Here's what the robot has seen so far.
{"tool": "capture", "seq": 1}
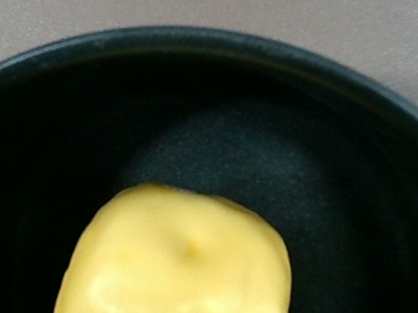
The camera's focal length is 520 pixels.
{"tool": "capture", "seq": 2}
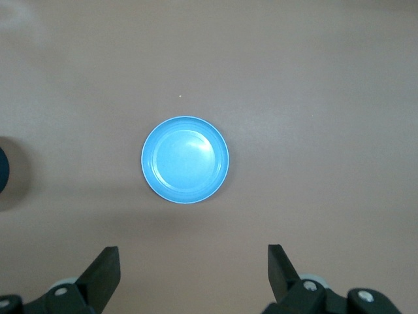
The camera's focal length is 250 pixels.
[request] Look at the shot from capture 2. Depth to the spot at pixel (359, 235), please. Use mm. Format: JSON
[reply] {"answer_mm": 599}
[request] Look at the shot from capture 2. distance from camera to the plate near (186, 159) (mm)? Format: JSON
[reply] {"answer_mm": 580}
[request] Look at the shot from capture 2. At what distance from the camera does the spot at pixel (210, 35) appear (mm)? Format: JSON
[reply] {"answer_mm": 585}
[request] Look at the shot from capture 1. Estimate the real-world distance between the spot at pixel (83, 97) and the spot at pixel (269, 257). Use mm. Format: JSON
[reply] {"answer_mm": 83}
